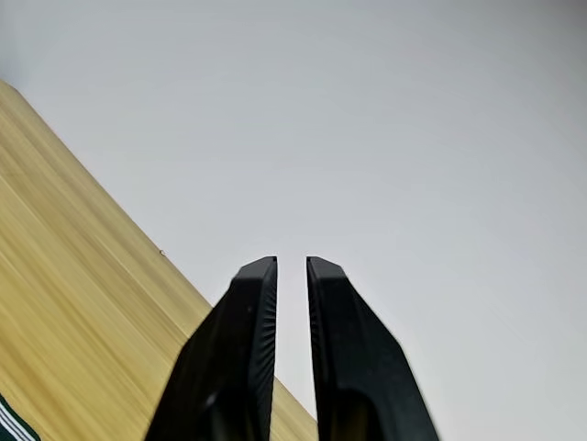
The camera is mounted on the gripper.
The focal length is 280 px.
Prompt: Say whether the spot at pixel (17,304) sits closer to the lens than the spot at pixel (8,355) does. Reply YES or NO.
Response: NO.

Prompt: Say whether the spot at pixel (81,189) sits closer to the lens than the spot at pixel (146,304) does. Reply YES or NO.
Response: NO.

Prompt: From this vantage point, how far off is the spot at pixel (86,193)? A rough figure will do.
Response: Approximately 27 in.

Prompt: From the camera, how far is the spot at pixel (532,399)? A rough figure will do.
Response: Approximately 28 in.

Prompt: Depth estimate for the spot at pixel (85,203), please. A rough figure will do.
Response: Approximately 26 in.

